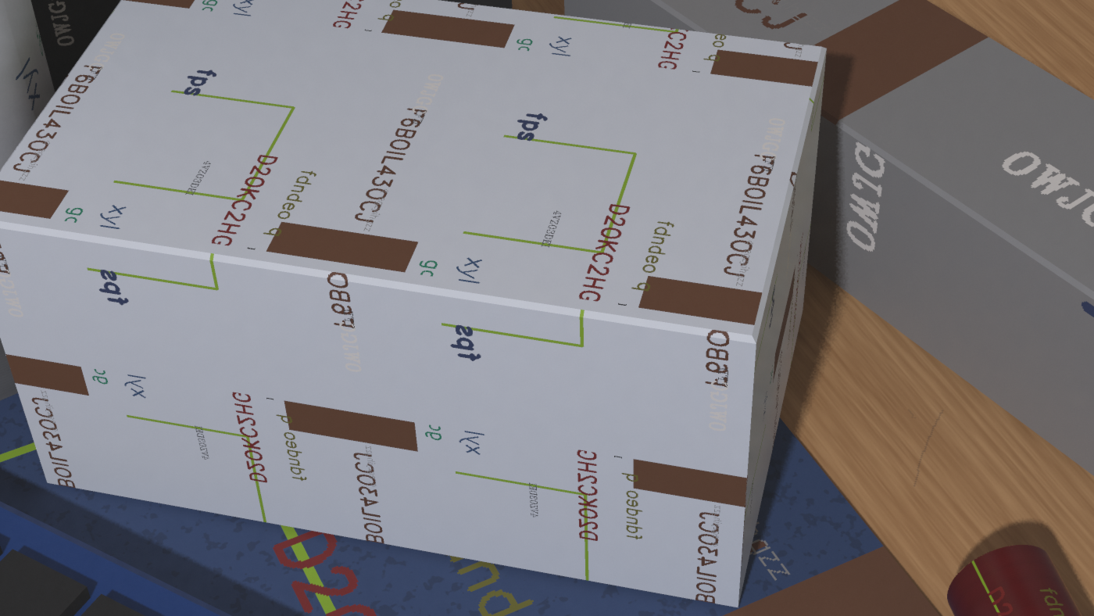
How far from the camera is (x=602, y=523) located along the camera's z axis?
0.31m

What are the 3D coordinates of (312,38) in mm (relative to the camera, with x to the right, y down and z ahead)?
(-41, -47, 331)

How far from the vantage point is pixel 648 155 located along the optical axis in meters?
0.30

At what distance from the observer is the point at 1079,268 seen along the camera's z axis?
12.69 inches

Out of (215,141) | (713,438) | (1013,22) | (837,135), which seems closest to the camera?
(713,438)

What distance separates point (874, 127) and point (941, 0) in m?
0.11

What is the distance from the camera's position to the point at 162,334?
30.6 cm

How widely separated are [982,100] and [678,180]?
3.36 inches

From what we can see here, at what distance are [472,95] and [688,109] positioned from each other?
1.44 inches

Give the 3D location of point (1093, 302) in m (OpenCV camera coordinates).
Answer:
(0.093, -0.001, 0.318)

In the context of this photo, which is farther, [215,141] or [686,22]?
[686,22]

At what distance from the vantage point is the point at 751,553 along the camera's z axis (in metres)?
0.33

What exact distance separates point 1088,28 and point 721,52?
15.0cm

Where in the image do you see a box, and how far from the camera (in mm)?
[420, 277], 286 mm

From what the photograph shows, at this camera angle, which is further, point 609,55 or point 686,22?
point 686,22

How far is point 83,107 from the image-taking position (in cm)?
31.9

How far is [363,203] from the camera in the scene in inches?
11.76

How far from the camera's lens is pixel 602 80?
1.051 ft
